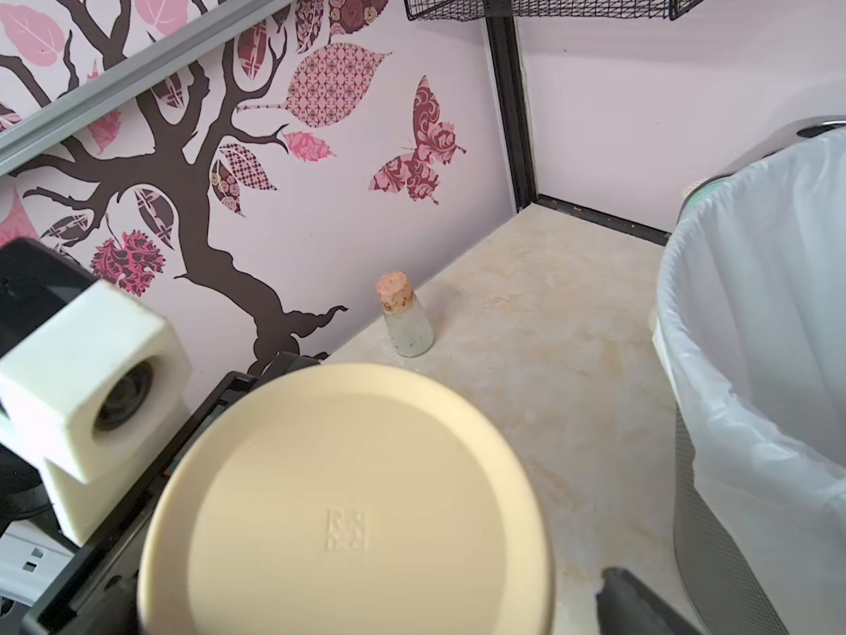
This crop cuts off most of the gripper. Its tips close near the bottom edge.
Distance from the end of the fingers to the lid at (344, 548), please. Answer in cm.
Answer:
1.2 centimetres in a straight line.
